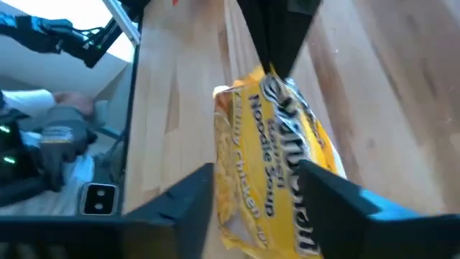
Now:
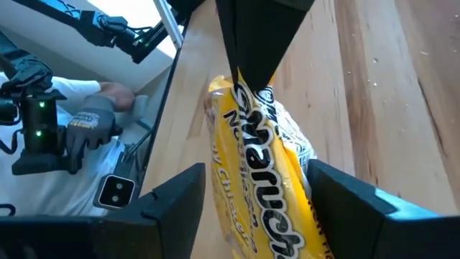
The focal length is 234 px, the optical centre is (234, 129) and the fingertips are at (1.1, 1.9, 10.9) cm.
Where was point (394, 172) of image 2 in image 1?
[364, 122]
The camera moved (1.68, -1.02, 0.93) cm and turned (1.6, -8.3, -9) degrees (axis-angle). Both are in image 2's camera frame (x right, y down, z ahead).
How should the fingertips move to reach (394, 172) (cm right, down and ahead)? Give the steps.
Match in image 1: (364, 122)
Lens distortion: small
Corrected for the turn = (364, 122) rotated by (-1.6, 8.3, 9) degrees = (412, 153)
Disparity in y = 153 − 172 = -19 px
Pixels from centre = 153 − 129 = 24 px
Depth = (focal length × move down − pixels from centre × move ahead) / disparity = (234 × (-1.02) − 24 × 0.93) / (-19) = (-238.68 − 22.32) / (-19) = -261 / (-19) = 13.7 cm
Right of the camera = (x − centre x) × depth / focal length = (394 − 234) × 13.7 / 234 = 9.4 cm
Down from the camera = (y − centre y) × depth / focal length = (172 − 129) × 13.7 / 234 = 2.5 cm
Offset = (right, down, depth) − fingertips = (9.4, 2.5, 13.7) − (1.1, 1.9, 10.9) = (8.3, 0.6, 2.8) cm
Would the fingertips close on that exact spot? no
